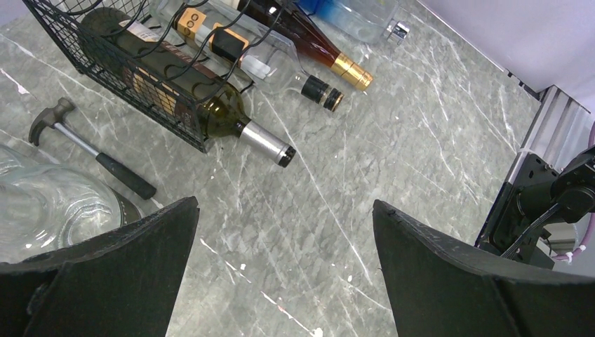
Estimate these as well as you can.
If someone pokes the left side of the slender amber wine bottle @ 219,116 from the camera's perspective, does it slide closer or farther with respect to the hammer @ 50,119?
farther
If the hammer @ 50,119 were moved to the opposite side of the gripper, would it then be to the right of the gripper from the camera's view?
yes
